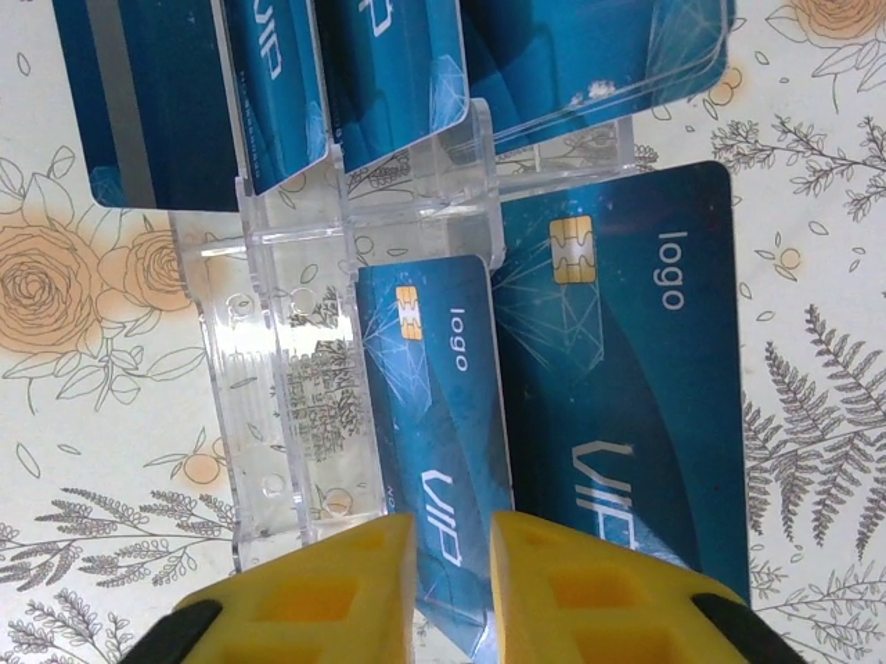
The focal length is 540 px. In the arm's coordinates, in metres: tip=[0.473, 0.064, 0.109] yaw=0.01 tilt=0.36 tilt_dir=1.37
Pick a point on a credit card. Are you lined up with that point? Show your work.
Credit card: at (436, 429)
Spot straight below the gripper: (448, 508)
Gap right in the picture ≈ -0.002 m
Gap up in the picture ≈ 0.016 m
Picture right, in the arm's axes = (cos(yaw), sin(yaw)) = (cos(0.01), sin(0.01)) = (1.000, 0.010)
Picture up, in the arm's axes = (-sin(yaw), cos(yaw)) = (-0.010, 1.000)
Move = gap right × picture right + gap up × picture up = -0.002 × (1.000, 0.010) + 0.016 × (-0.010, 1.000) = (-0.002, 0.016) m
Target = tip + move = (0.473, 0.064) + (-0.002, 0.016) = (0.471, 0.080) m
Distance to move = √((-0.002)² + 0.016²) = 0.016 m
Lined up (within 0.02 m)? 0.016 < 0.02, so yes
